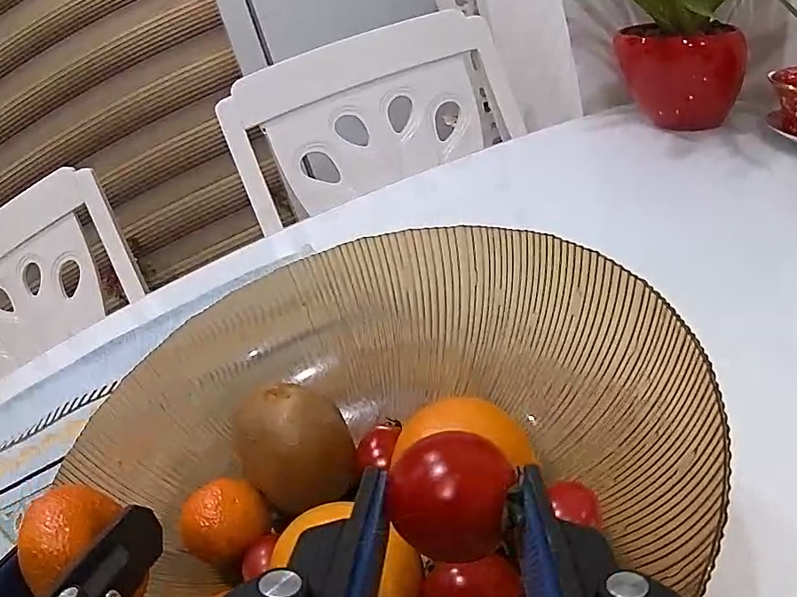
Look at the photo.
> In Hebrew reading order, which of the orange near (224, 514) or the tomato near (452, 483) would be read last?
The orange
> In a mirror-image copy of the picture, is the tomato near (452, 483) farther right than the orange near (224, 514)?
No
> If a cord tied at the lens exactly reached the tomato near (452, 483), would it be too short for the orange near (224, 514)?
Yes
